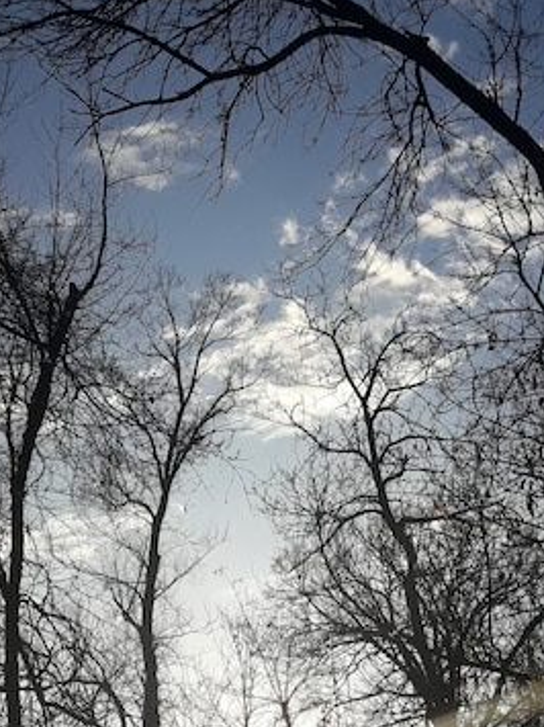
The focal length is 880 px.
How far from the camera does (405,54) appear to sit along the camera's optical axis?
4.44m

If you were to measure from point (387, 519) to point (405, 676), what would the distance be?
3.82 meters

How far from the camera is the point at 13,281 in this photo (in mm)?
4059

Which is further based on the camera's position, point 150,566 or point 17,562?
point 150,566

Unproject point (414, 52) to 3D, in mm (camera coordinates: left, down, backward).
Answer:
(-716, -1567, -4419)

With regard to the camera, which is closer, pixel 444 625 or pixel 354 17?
pixel 354 17

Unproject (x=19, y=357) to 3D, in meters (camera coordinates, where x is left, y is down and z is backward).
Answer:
(1.28, -0.03, -4.41)

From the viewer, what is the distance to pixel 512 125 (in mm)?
4393

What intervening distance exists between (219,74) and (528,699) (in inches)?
179

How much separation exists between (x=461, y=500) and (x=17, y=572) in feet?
12.8

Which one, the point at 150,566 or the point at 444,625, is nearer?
the point at 444,625

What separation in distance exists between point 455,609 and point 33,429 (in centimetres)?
829

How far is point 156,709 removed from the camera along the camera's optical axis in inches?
737

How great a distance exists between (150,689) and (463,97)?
677 inches

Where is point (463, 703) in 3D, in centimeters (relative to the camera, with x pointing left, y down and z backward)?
(-278, 494, -1284)

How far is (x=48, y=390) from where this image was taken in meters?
5.22

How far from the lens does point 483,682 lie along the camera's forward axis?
9.80 m

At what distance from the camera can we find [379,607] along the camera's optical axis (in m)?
17.2

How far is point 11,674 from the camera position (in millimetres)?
6296

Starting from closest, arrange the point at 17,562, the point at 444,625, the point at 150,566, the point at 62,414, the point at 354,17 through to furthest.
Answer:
the point at 354,17 → the point at 62,414 → the point at 17,562 → the point at 444,625 → the point at 150,566

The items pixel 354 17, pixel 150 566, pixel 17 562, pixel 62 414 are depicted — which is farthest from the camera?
pixel 150 566

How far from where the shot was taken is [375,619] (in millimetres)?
16966

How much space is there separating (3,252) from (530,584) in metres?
3.31
